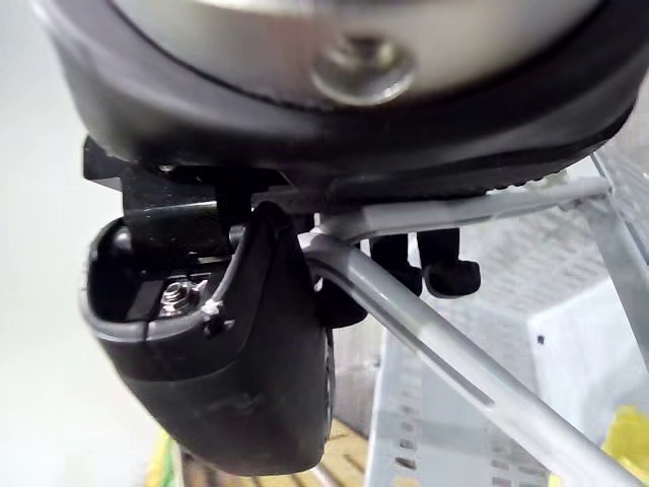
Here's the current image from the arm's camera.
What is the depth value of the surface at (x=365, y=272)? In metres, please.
About 0.088m.
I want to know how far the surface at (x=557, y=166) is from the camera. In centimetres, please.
About 7.0cm.
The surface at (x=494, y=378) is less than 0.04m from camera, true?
No.
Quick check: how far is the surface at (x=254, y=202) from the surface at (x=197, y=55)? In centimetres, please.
About 3.6cm.
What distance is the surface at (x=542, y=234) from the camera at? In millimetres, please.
About 304mm.
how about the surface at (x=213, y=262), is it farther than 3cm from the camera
Yes.
